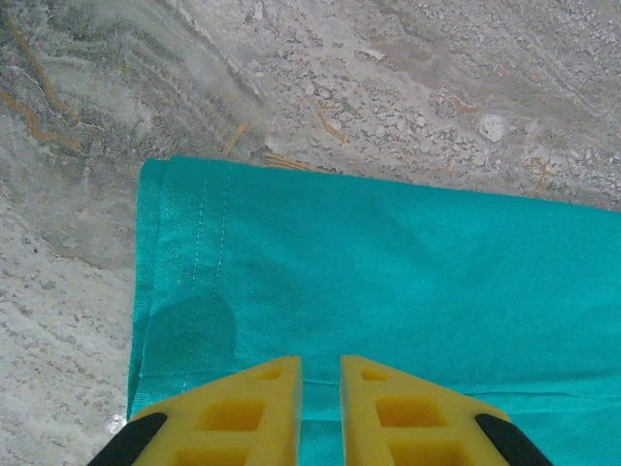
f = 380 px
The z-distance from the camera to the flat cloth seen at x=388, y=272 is 13.4 centimetres.
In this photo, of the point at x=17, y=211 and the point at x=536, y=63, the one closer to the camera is the point at x=17, y=211.
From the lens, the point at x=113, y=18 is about 11.8 centimetres away.
